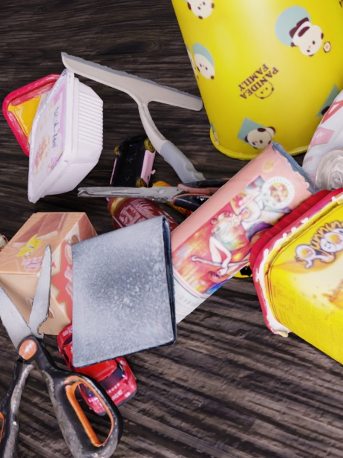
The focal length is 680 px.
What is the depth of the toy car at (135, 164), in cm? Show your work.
Edges: (139, 134), (139, 186)
Physical size: about 6.9 cm
Size in pixels = 186 - 134 = 52 px
Depth = focal length * physical size / size in pixels = 680 * 6.9 / 52 = 90.2 cm
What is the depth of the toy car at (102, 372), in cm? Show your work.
Edges: (61, 331), (105, 413)
Physical size: about 8.8 cm
Size in pixels = sqrt((105 - 61)^2 + (413 - 331)^2) = 93 px
Depth = focal length * physical size / size in pixels = 680 * 8.8 / 93 = 64.3 cm
